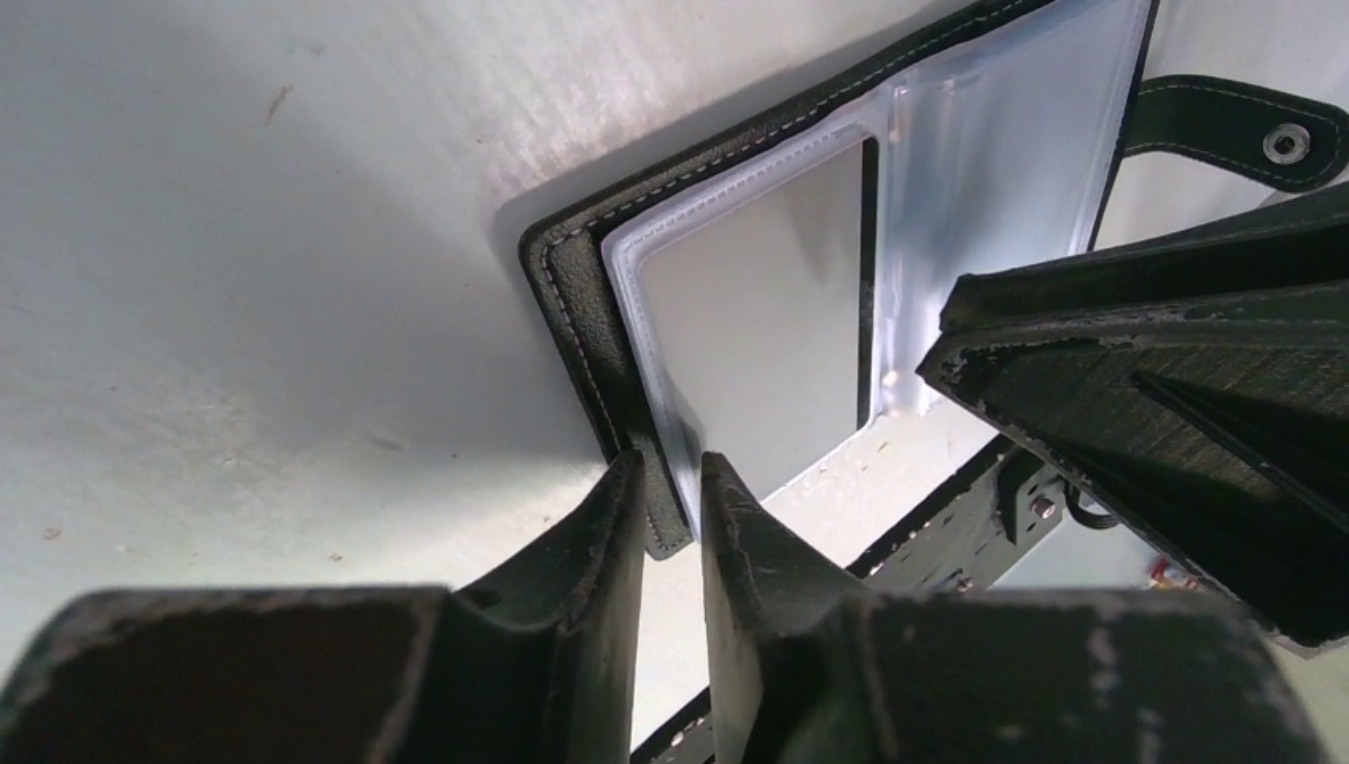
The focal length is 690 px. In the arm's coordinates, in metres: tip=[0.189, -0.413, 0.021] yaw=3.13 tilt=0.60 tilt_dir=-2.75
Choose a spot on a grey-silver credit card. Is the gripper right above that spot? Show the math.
Grey-silver credit card: pixel (754, 335)
Spot straight below the gripper: (648, 440)
Offset right in the image ~ 0.024 m
Offset up in the image ~ 0.023 m
Image right, in the arm's axes = (cos(yaw), sin(yaw)) = (cos(3.13), sin(3.13)) = (-1.000, 0.012)
Image up, in the arm's axes = (-sin(yaw), cos(yaw)) = (-0.012, -1.000)
Move = offset right * image right + offset up * image up = 0.024 * (-1.000, 0.012) + 0.023 * (-0.012, -1.000) = (-0.024, -0.023) m
New position = tip + move = (0.189, -0.413) + (-0.024, -0.023) = (0.165, -0.436) m
Distance to move = sqrt((-0.024)**2 + (-0.023)**2) = 0.033 m
Lined up (within 0.02 m)? 0.033 >= 0.02, so no
